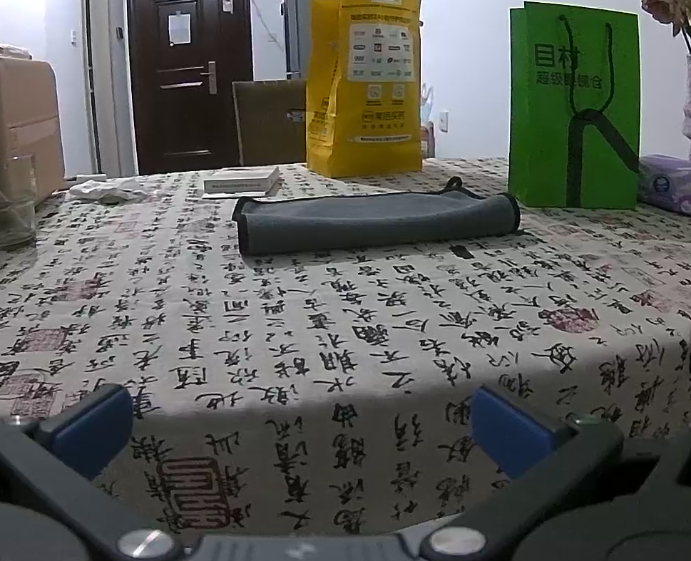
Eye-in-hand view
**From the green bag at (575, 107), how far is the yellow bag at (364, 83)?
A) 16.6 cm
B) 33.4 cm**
B)

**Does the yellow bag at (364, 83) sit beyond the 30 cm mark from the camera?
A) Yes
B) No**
A)

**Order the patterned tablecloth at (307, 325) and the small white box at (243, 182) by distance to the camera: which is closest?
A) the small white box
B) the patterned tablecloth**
B)

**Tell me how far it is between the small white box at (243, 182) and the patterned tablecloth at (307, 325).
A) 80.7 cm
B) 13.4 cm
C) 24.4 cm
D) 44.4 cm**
D)

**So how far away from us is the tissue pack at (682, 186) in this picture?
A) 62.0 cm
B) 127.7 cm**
A)

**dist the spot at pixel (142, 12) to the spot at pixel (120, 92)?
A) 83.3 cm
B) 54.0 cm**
A)

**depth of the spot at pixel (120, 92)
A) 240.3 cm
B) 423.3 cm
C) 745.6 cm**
B)

